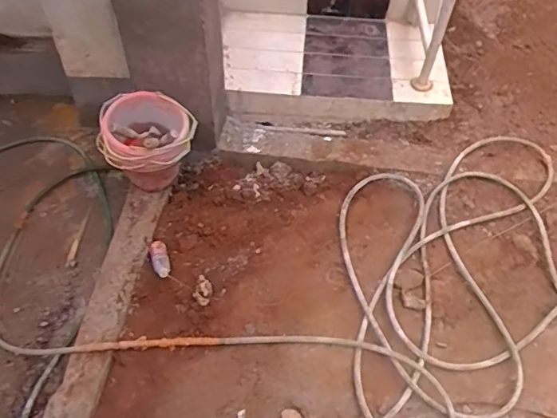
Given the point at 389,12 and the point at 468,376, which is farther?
the point at 389,12

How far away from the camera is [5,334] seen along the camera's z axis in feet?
5.397

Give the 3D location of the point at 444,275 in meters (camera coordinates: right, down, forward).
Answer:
(0.594, 0.238, 1.777)

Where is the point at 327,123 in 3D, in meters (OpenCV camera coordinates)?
(0.222, -0.388, 2.253)

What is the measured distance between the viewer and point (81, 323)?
165.0cm

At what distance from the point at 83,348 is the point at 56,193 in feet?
2.375

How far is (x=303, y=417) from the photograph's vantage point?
1460 millimetres

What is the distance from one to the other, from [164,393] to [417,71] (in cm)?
171.0

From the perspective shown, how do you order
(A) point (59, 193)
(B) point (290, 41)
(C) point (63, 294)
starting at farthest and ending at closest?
(B) point (290, 41) > (A) point (59, 193) > (C) point (63, 294)

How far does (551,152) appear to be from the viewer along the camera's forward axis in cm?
211.4

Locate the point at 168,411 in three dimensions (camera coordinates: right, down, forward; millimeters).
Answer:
(-331, 610, 1500)

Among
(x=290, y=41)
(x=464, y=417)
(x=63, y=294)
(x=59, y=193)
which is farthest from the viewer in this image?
(x=290, y=41)

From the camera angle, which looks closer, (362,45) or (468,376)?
(468,376)

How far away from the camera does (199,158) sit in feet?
6.921

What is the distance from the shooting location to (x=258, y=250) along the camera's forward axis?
6.155 feet

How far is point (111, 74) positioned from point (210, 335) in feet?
3.781

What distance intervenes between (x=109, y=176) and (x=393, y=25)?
5.044ft

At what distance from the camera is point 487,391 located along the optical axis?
1499mm

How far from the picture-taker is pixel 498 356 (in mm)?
1565

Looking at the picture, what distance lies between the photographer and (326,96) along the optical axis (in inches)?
87.94

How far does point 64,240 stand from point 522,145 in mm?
1894

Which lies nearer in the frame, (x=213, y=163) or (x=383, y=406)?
(x=383, y=406)

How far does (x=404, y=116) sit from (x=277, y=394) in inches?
52.77
